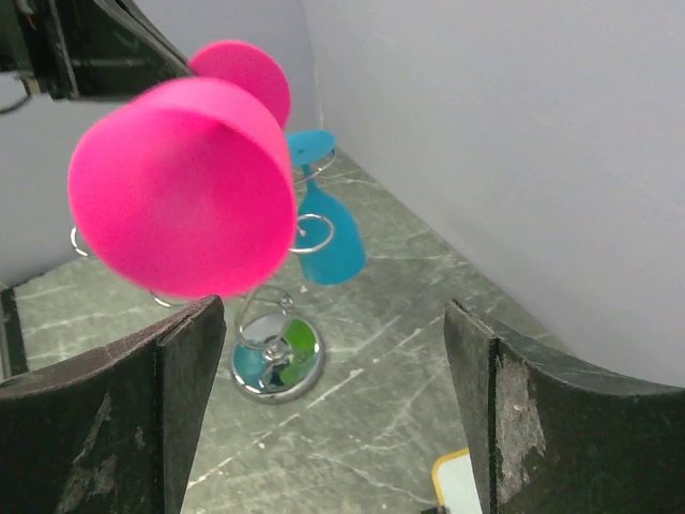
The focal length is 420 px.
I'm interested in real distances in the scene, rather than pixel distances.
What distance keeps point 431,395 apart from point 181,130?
21.45 inches

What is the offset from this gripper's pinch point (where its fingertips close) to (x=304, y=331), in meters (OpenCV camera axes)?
(-0.068, 0.103, 0.504)

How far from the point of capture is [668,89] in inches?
14.38

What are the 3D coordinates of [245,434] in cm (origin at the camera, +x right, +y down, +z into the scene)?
(-14.5, 24.8, 57.7)

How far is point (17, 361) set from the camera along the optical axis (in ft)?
2.174

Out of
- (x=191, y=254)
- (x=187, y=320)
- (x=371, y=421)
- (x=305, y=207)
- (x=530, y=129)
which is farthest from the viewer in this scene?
(x=371, y=421)

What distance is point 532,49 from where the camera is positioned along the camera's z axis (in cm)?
45.8

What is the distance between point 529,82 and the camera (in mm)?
482

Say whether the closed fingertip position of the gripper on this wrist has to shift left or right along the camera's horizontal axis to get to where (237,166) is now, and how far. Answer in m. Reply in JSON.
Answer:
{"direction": "left", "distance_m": 0.039}

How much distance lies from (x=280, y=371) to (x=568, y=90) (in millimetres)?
511

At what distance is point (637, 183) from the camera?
1.405 ft

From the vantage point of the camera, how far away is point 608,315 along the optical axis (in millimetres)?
543

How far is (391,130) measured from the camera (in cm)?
76.8

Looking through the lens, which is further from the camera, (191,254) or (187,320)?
(191,254)

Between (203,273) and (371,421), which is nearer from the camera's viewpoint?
(203,273)

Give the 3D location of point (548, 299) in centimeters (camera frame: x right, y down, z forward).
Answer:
(29.6, 6.8, 62.5)

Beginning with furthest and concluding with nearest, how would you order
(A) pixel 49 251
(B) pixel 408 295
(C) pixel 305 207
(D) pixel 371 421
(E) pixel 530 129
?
(A) pixel 49 251, (B) pixel 408 295, (D) pixel 371 421, (E) pixel 530 129, (C) pixel 305 207

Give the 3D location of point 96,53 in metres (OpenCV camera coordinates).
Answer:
(-0.159, -0.126, 0.262)

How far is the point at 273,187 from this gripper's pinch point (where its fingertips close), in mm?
51

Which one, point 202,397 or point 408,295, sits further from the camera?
point 408,295

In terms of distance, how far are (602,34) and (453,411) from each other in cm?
47.7

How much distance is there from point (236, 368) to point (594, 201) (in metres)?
0.527

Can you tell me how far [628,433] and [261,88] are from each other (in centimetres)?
28.5

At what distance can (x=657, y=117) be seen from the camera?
1.257ft

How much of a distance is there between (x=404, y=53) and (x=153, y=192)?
58.3 cm

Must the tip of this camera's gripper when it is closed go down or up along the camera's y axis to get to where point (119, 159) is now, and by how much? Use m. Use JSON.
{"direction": "up", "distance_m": 0.050}

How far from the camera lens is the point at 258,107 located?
0.605 feet
